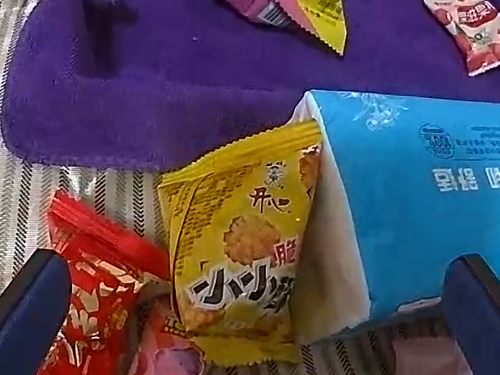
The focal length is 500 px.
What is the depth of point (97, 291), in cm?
14.8
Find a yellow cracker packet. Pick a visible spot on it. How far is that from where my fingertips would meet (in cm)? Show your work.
Where the fingertips would meet: pixel (257, 250), depth ~ 13.1 cm
Yellow cracker packet: pixel (237, 210), depth ~ 16.1 cm
Forward = object depth - fingertip depth = 16.1 - 13.1 = 3.0 cm
Right of the fingertips ~ -0.7 cm
Down from the fingertips ~ -0.5 cm
Distance = sqrt(forward**2 + right**2 + down**2) = sqrt(3.0**2 + (-0.7)**2 + (-0.5)**2) = 3.1 cm
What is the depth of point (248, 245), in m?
0.154
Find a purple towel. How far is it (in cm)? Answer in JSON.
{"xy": [173, 97], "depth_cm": 18.5}
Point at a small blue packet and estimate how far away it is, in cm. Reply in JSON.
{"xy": [420, 181], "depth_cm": 17.1}
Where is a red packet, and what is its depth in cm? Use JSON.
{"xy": [489, 42], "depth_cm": 31.2}
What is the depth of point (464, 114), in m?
0.201
